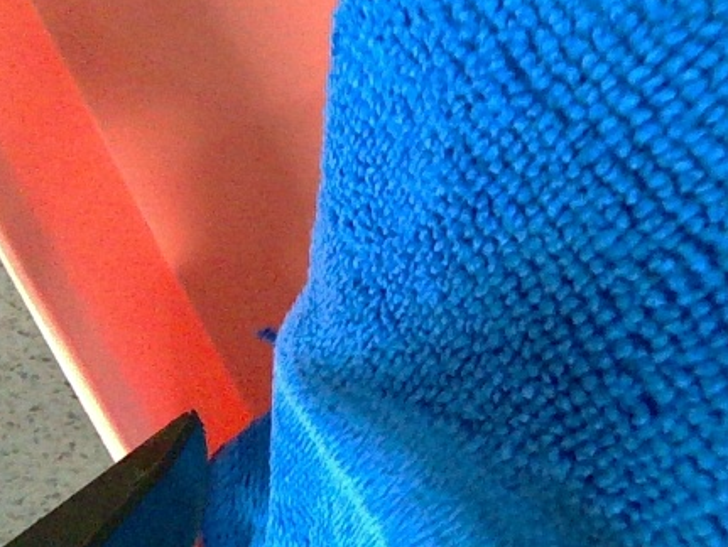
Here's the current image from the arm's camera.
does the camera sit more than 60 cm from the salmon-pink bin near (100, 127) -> no
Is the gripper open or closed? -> It's hard to tell, since the cloth hides most of the gripper.
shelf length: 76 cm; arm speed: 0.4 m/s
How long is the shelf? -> 76 cm
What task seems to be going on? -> The gripper seems to be handling a blue cloth at a reddish bin.
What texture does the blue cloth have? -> Fluffy, looped terry-like texture
